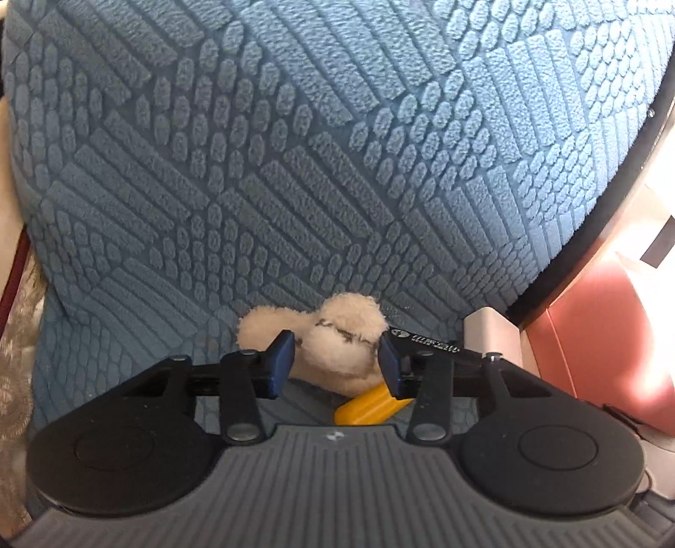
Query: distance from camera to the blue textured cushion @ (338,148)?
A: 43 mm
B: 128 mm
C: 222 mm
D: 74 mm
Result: B
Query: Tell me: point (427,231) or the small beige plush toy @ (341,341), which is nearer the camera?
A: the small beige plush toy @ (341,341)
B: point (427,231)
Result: A
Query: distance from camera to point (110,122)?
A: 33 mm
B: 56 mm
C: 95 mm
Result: C
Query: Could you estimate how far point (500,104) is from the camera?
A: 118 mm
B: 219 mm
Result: A
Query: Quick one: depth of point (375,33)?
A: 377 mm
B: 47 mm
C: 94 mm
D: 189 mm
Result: C
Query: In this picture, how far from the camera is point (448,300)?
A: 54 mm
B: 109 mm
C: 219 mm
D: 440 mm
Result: C
